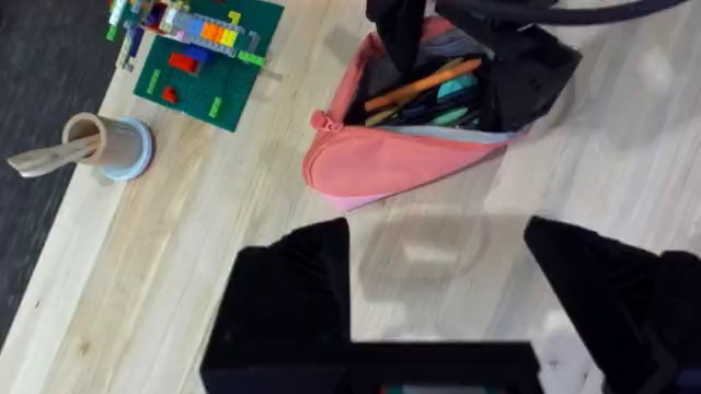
Tell me the distance from the viewpoint to the surface at (368, 164).

roughly 0.359m

In terms of distance from the camera, does the surface at (66, 38) exceed the surface at (505, 210)? Yes or no?

yes

Which one is closer to the lens, the surface at (52, 197) or the surface at (668, 83), in this image?

the surface at (668, 83)

Find out if the surface at (44, 198) is farther than 0.8m from the camera
Yes or no?

yes

Camera-to-surface at (638, 82) range?

roughly 0.367m

what's the real distance the surface at (368, 164) to the surface at (505, 210)

roughly 0.143m

